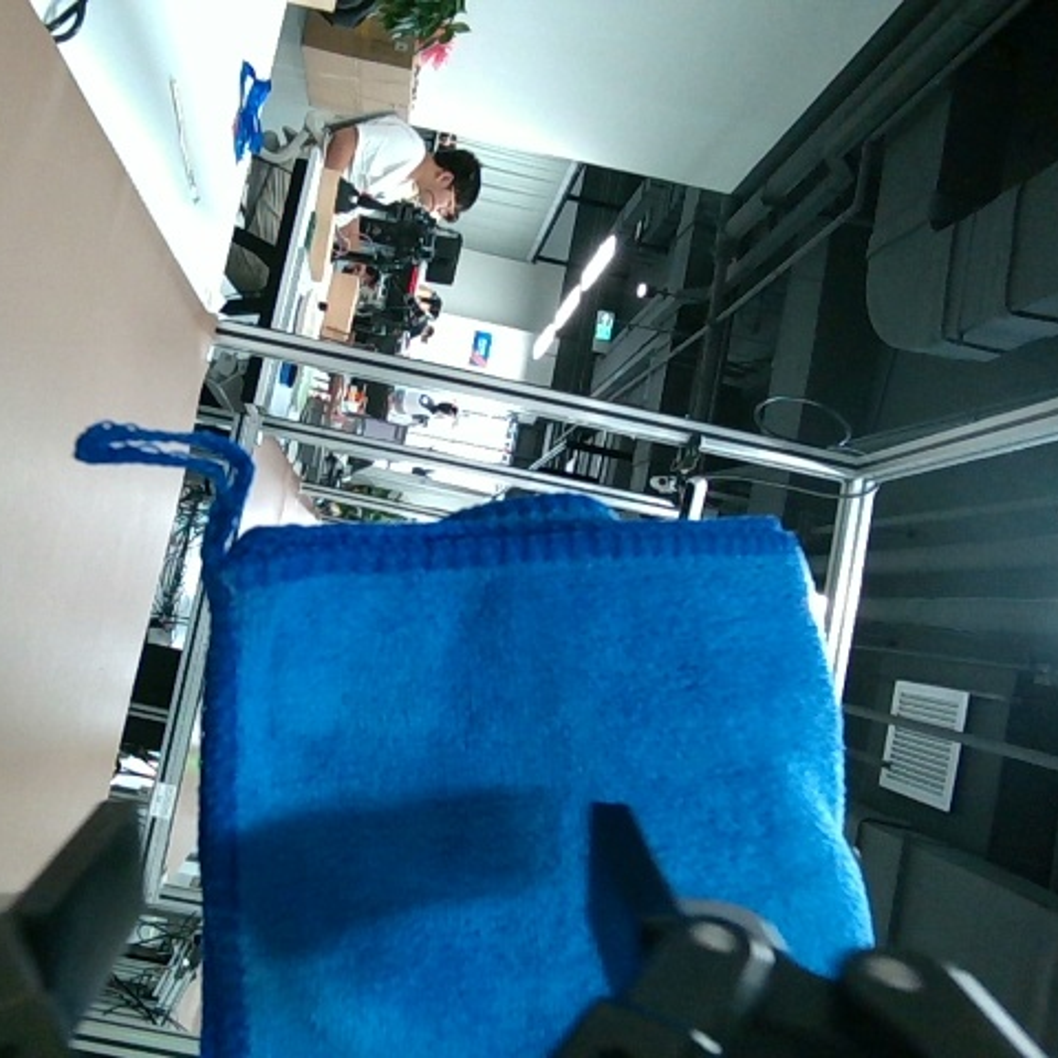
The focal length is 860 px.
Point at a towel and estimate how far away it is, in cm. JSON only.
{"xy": [523, 770], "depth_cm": 14.8}
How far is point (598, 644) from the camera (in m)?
0.151
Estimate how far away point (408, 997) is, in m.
0.140
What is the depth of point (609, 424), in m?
1.313
